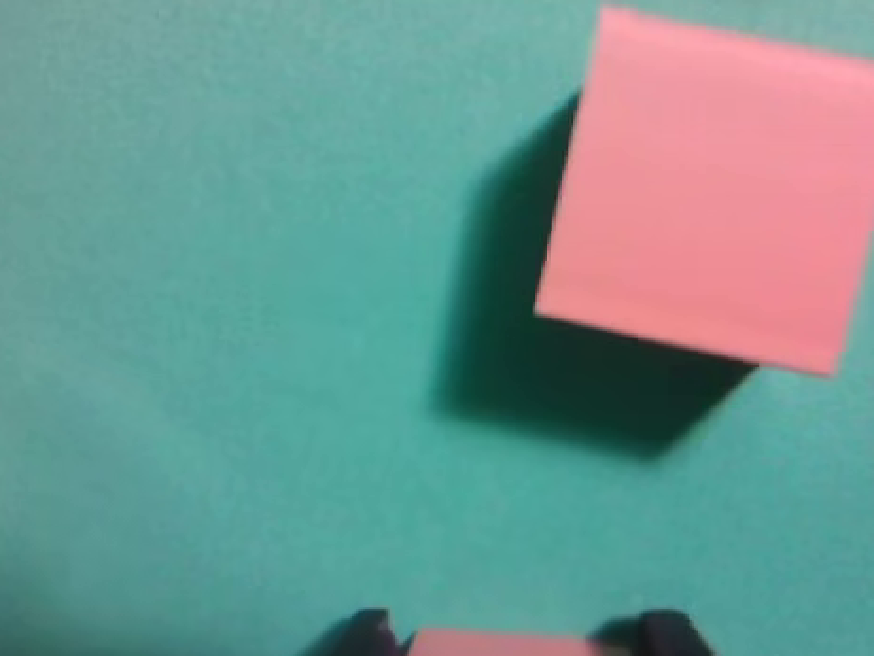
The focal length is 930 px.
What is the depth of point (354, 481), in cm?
12.4
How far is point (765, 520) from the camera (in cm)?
12.3
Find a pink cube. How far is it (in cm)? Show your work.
Location: (725, 178)
Endpoints: (690, 346), (758, 40)
Size in the image = √((758 − 690)² + (346 − 40)²) = 313 px
Actual size ≈ 2.9 cm
Depth = focal length × actual size / size in the image = 930 × 2.9 / 313 = 8.6 cm
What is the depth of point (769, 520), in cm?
12.3
